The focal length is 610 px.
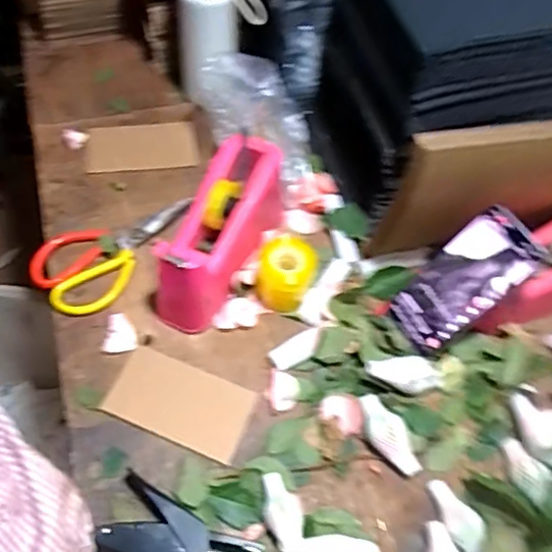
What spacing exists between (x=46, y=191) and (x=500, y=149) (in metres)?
0.529

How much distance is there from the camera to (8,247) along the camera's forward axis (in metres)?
1.642

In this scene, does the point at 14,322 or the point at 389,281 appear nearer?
the point at 389,281

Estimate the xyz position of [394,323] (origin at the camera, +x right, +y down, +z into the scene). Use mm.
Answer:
(127, 51, 665)

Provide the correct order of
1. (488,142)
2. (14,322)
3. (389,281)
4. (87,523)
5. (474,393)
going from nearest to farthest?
(87,523)
(488,142)
(474,393)
(389,281)
(14,322)

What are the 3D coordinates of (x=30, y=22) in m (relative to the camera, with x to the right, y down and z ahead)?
(-0.382, -0.393, 0.928)

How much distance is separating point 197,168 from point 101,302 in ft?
0.733

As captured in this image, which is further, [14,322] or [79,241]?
[14,322]

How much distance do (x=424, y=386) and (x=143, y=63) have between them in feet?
1.976

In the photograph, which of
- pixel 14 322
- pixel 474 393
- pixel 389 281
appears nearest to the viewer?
pixel 474 393

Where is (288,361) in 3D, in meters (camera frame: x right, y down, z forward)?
(0.013, 0.090, 0.641)

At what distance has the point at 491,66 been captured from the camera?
0.580 m

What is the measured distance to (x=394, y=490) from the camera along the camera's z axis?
58.1 cm

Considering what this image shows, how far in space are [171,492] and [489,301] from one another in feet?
1.170

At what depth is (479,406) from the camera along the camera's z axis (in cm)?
62.4

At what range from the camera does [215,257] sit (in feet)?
2.095

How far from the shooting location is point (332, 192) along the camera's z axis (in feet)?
2.459

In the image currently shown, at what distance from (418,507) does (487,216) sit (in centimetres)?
28.9

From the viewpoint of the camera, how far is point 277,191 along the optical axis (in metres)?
0.739

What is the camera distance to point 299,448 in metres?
0.592

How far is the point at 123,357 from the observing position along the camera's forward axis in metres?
0.632

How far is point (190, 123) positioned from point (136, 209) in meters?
0.154

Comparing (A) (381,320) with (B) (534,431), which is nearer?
(B) (534,431)
